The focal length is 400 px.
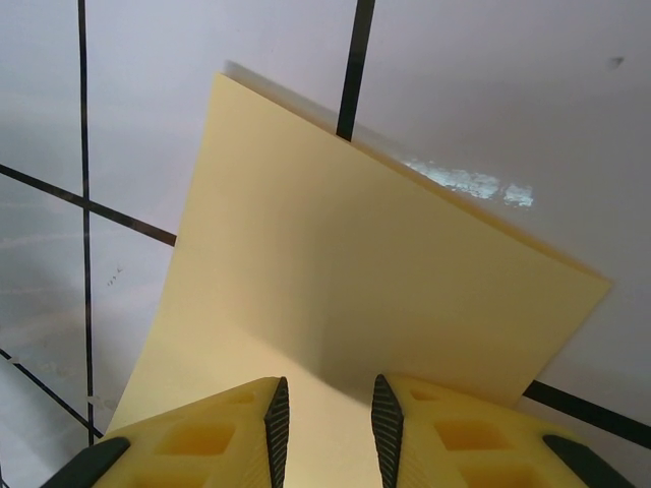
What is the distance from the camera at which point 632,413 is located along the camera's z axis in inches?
2.67

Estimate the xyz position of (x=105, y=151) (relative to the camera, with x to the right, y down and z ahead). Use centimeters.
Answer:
(-7.3, -3.2, 13.2)

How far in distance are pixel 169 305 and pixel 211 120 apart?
61mm

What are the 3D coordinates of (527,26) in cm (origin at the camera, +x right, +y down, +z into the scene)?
(3.3, -3.6, 6.6)

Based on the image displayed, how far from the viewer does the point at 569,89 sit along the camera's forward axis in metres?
0.064

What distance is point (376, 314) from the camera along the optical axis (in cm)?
8.8

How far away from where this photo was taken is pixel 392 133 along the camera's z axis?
81mm

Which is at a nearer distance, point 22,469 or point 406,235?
point 406,235

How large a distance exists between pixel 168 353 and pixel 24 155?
0.104 meters

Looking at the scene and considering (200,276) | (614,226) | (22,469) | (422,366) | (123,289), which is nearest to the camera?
(614,226)

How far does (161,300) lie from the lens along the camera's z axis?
0.131 meters

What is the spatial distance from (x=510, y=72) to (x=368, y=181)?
0.032 m

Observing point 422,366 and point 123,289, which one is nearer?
point 422,366

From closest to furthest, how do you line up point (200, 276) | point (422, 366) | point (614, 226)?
point (614, 226)
point (422, 366)
point (200, 276)

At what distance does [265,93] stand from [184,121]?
0.096 feet

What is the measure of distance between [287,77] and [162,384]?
110 mm

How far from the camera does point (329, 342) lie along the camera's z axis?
0.316 ft

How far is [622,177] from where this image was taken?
63mm

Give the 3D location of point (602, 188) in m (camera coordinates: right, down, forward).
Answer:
(0.045, -0.010, 0.064)

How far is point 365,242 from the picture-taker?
0.282 feet

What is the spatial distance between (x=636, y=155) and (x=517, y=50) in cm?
2.5

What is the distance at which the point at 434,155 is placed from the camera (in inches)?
3.04
